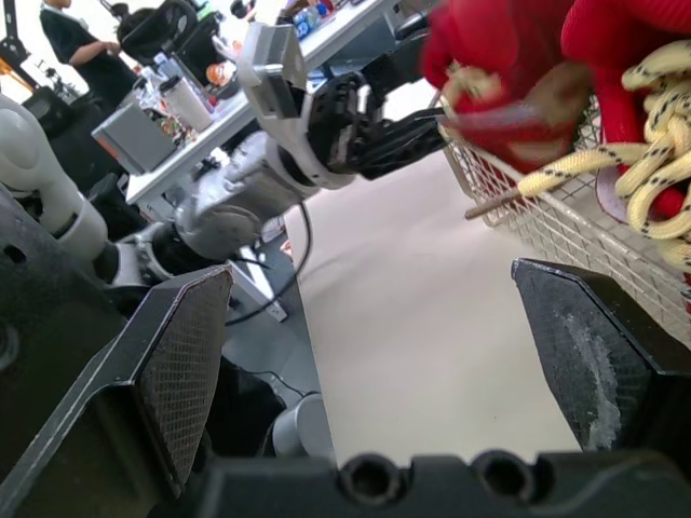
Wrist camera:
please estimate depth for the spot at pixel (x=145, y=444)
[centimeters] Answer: 6.4 cm, roughly.
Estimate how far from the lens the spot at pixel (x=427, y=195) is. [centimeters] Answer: 39.7 cm or so.
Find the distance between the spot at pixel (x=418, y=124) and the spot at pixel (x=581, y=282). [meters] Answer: approx 0.204 m
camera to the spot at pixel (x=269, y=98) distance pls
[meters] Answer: 0.252 m or so.
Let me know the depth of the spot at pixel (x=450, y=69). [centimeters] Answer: Roughly 21.5 cm from the viewpoint.
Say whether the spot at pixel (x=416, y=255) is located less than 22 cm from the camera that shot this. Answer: no
